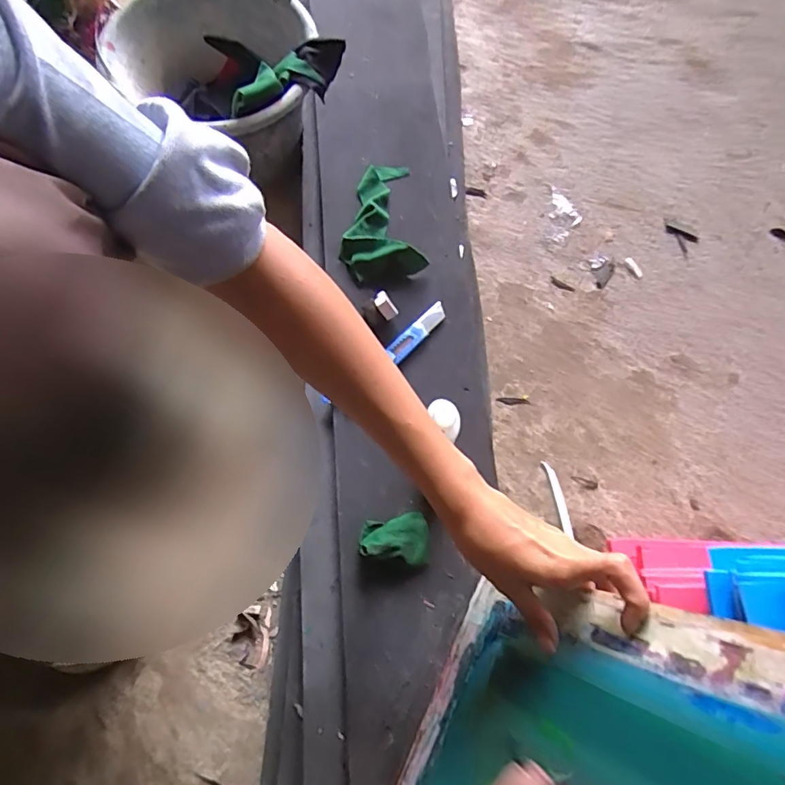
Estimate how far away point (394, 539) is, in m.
0.441
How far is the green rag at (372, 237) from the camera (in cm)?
59.1
